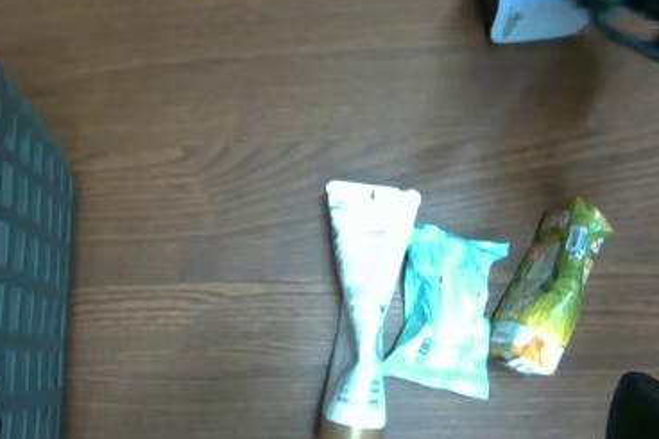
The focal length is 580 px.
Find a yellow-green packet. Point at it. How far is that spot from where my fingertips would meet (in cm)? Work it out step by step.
Where the fingertips would meet: pixel (286, 405), depth ≈ 9.5 cm
Yellow-green packet: pixel (538, 310), depth ≈ 42.1 cm
Ahead = object depth - fingertip depth = 42.1 - 9.5 = 32.6 cm
Right of the fingertips ≈ 17.9 cm
Down from the fingertips ≈ 4.8 cm
Distance = sqrt(ahead^2 + right^2 + down^2) = sqrt(32.6^2 + 17.9^2 + 4.8^2) = 37.5 cm
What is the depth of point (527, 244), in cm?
49.1
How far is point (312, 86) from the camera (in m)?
0.539
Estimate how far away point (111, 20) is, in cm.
56.7
